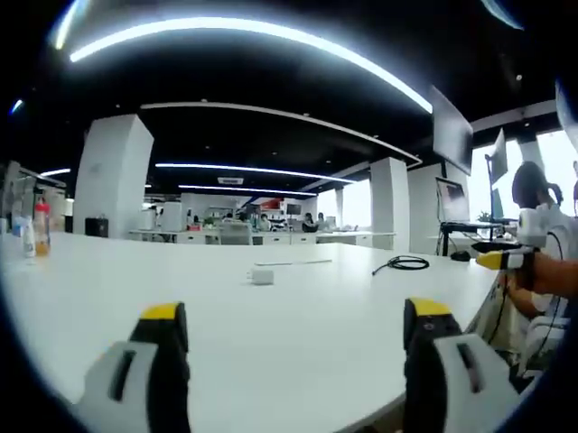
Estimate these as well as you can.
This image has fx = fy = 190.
The distance from the surface at (222, 236) to the surface at (339, 178) is 14.4 feet.
Seen from the camera, the surface at (448, 192) lies at a depth of 2.5 feet.
The distance from the camera to the surface at (349, 247) comes out to 3.8 feet.
